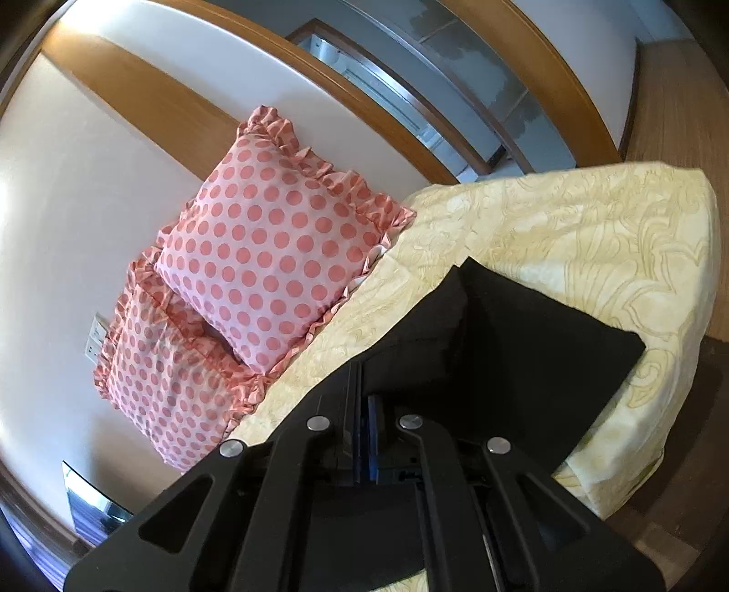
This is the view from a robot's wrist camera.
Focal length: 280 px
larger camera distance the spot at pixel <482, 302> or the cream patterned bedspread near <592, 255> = spot at pixel <482, 302>
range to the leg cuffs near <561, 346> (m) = 0.12
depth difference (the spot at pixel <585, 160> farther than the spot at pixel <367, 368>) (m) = 0.91
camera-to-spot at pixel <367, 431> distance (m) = 0.08
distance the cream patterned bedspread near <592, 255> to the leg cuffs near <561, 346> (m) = 0.07
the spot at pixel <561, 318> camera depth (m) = 0.13
